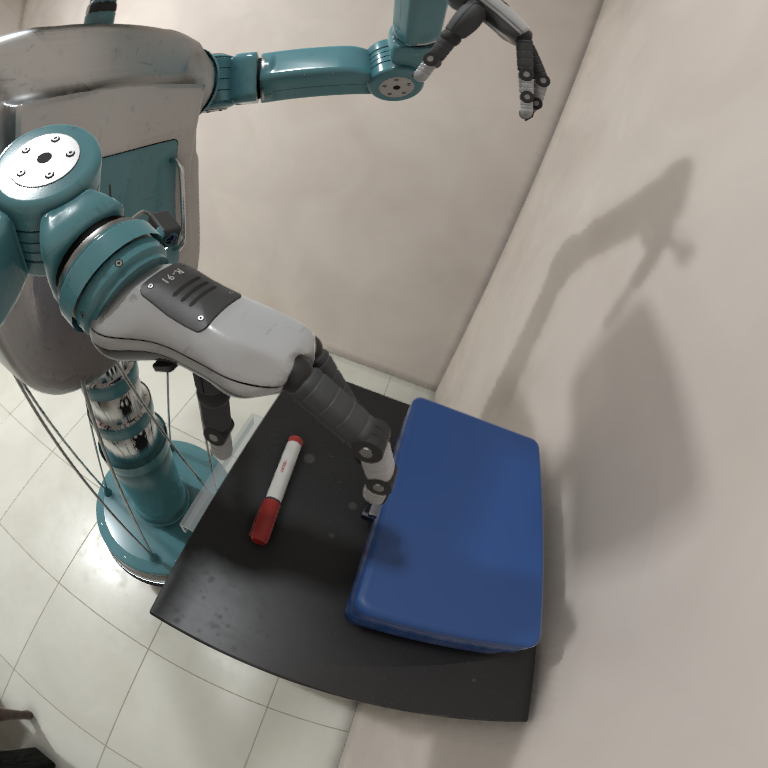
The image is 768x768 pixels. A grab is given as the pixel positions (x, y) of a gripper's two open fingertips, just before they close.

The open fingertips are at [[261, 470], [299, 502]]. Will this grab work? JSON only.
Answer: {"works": true}

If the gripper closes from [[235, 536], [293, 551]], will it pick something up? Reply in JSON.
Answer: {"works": false, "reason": "off_balance"}

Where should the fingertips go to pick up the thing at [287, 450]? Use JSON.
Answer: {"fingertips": [[261, 483], [295, 494]]}

